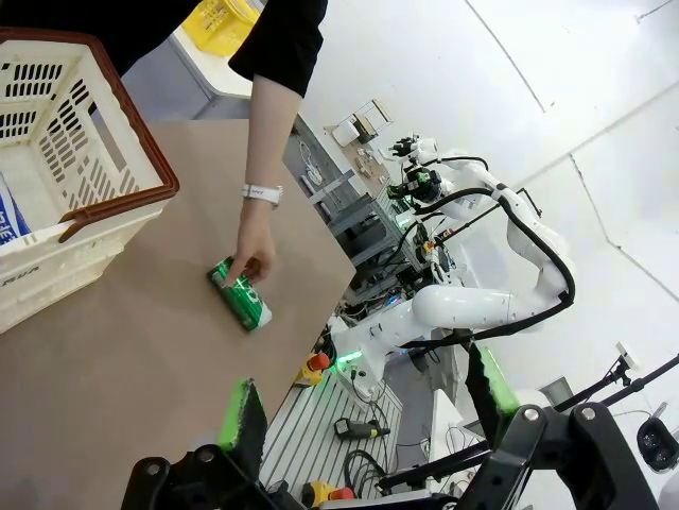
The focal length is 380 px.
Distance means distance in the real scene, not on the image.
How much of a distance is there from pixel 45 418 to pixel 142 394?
5.65 inches

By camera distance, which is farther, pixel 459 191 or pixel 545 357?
pixel 545 357

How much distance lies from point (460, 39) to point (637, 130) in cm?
244.5

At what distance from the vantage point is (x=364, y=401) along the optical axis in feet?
3.667

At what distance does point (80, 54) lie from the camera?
347 millimetres

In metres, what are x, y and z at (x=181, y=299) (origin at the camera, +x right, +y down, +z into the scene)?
(-0.253, 0.060, 0.577)

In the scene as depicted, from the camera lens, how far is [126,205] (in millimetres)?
309

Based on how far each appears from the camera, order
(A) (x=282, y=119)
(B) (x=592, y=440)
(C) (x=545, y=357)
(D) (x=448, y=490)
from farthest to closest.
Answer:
(C) (x=545, y=357)
(D) (x=448, y=490)
(A) (x=282, y=119)
(B) (x=592, y=440)

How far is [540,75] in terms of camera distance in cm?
367.8

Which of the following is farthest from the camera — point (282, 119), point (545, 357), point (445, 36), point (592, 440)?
point (445, 36)

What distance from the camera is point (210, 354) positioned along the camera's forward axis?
57.0 cm

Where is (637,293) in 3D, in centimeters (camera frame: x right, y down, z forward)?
(292.2, 32.2, 300.7)

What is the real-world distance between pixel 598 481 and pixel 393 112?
454.6 centimetres

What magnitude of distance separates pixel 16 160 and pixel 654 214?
5.581 meters

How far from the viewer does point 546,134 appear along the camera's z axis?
3.885 metres

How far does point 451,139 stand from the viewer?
164.66 inches

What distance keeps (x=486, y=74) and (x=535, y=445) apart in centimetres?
462.6

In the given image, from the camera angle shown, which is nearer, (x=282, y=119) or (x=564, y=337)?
(x=282, y=119)

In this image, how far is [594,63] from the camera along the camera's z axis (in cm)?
342.7

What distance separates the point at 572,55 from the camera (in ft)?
11.423

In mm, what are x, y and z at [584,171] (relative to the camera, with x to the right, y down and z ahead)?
(2910, -1070, 3901)

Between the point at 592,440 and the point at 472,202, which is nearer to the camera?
the point at 592,440

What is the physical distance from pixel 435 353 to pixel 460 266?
128.8cm
